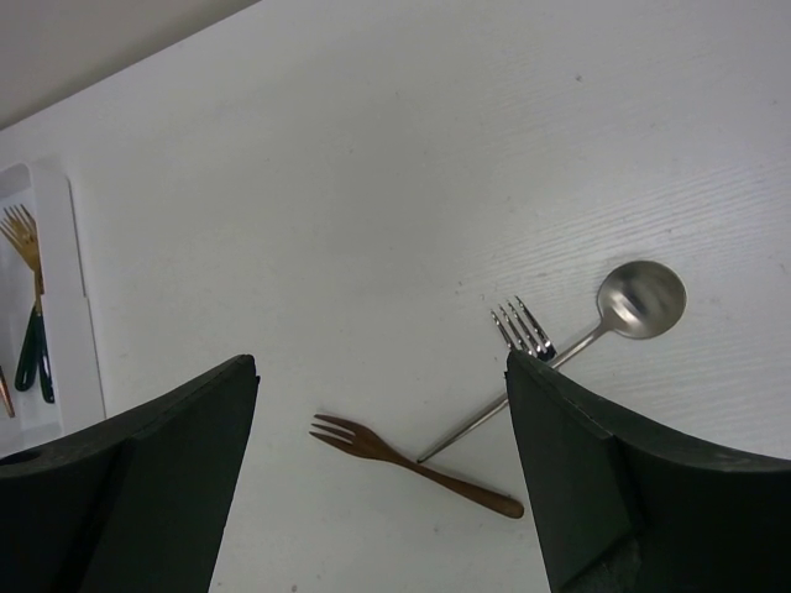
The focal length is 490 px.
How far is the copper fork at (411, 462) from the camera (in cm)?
35.6
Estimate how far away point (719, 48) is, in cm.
31.2
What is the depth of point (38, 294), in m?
0.46
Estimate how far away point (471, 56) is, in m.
0.36
